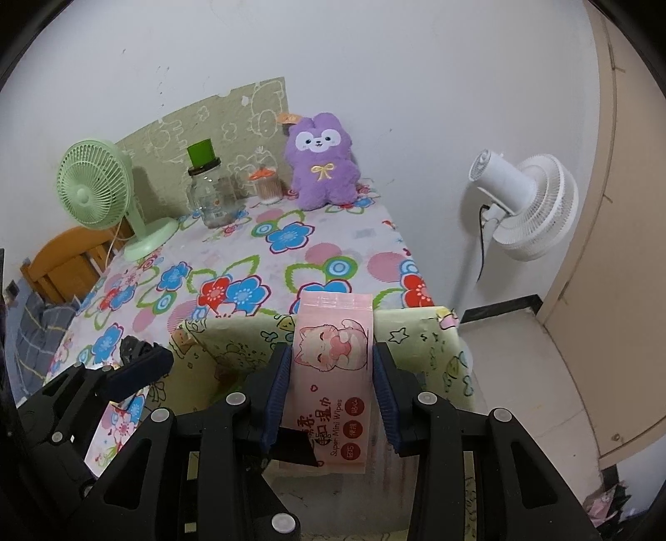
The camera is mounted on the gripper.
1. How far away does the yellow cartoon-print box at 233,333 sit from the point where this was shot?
About 16.8 cm.
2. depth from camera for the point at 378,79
About 43.0 cm.
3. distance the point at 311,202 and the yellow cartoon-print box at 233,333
About 36.1 cm.
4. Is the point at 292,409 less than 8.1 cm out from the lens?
Nope.
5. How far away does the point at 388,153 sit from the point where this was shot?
About 55.8 cm.
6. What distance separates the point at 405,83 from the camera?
About 43.5 cm.
